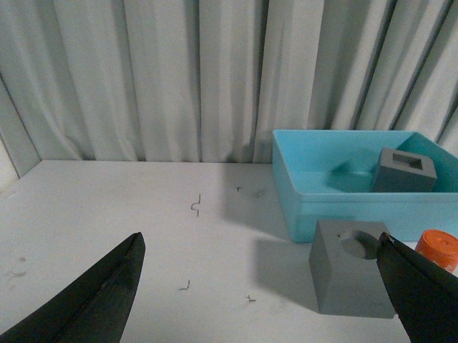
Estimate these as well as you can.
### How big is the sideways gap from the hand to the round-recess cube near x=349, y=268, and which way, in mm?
Right: 125 mm.

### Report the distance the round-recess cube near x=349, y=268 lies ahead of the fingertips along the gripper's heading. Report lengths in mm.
144 mm.

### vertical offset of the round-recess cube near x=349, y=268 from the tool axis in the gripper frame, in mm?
Down: 178 mm.

